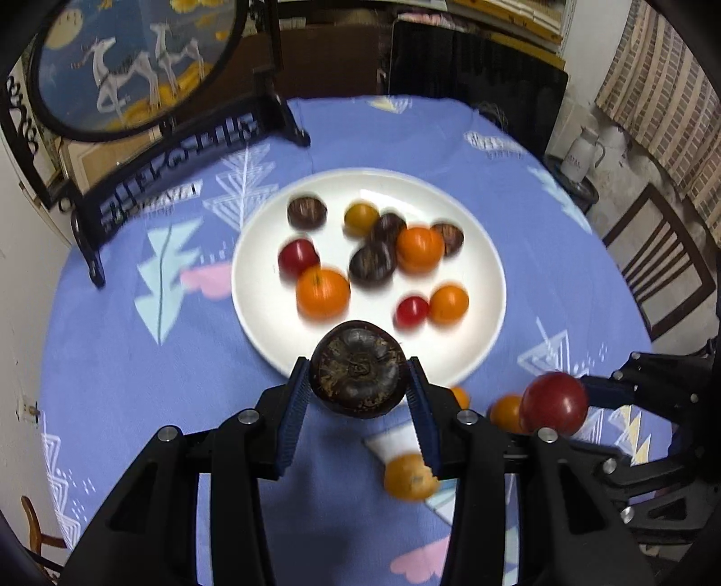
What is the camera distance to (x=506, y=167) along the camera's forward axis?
0.381 m

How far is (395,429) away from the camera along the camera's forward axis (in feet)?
0.662

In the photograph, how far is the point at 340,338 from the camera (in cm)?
11.2

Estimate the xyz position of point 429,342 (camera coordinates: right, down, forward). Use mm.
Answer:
(63, 40, 233)

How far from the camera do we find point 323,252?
274 millimetres

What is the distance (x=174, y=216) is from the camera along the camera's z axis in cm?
30.6

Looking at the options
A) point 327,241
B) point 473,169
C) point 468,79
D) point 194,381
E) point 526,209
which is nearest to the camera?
point 194,381

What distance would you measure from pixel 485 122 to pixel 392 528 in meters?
0.708

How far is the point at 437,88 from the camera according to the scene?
1801mm

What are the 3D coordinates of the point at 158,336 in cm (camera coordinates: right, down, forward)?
(-20.1, 4.1, 22.7)

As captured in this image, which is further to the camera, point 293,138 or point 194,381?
point 293,138

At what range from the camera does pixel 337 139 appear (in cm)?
40.3

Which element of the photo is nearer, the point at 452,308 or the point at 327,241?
the point at 452,308

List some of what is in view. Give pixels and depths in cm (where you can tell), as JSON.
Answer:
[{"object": "plum", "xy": [553, 402], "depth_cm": 10.0}, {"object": "white plate", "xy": [270, 333], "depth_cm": 21.2}, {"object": "dark brown mangosteen", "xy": [358, 368], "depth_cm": 10.6}, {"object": "black framed ornament stand", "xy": [180, 149], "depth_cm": 29.9}, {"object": "wooden chair", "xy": [663, 266]}]

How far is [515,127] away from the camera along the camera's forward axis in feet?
3.833

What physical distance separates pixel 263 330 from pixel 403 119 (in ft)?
1.546

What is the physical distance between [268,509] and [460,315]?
227 millimetres

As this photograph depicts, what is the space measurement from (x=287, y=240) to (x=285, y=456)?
23.5 cm
